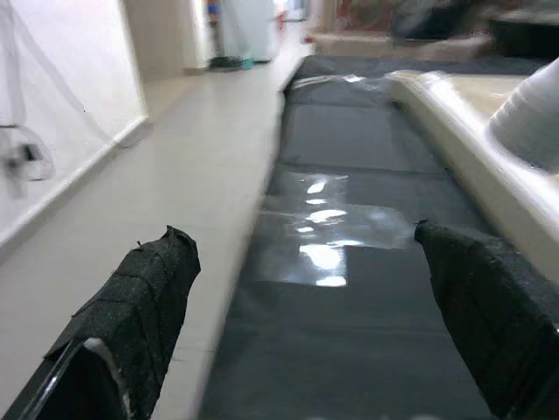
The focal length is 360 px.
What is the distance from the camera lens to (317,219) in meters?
0.294

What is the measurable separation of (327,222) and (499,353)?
8.68 inches

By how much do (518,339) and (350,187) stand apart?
27.9 cm

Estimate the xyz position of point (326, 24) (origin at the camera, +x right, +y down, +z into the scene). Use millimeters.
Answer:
(148, -610, 1153)

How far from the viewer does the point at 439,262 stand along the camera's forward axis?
0.091 m

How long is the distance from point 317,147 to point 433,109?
0.189 metres

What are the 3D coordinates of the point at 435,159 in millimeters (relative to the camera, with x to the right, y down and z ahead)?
(173, -57, 394)

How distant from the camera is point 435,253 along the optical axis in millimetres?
93

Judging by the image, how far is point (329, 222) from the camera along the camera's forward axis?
0.945 ft

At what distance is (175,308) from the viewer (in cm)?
8.4

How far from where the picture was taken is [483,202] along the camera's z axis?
1.060 ft

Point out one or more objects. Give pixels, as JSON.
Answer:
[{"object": "clear plastic bag", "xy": [327, 240]}]

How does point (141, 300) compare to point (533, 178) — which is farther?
point (533, 178)

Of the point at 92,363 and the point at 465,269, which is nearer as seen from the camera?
the point at 92,363

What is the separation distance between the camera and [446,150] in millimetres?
413

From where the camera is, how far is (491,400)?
2.85 inches

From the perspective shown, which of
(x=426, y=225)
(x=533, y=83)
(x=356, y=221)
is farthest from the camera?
(x=356, y=221)

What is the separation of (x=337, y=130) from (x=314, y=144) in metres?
0.056
